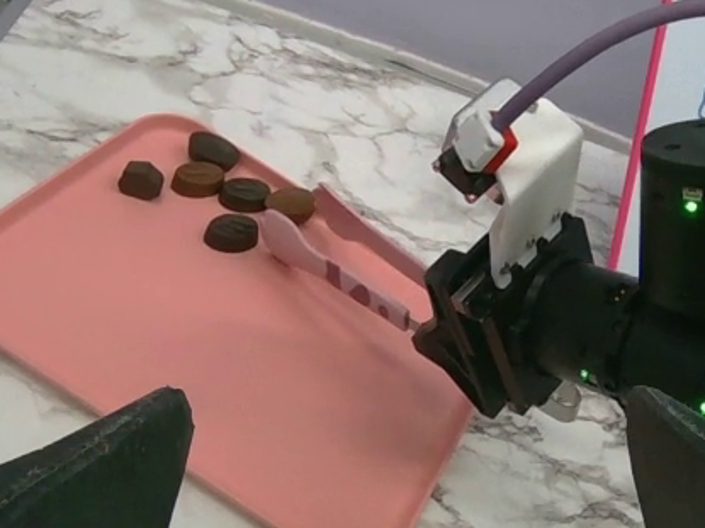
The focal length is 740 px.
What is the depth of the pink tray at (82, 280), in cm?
46.2
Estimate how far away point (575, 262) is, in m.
0.35
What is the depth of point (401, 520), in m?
0.43
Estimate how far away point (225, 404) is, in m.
0.43
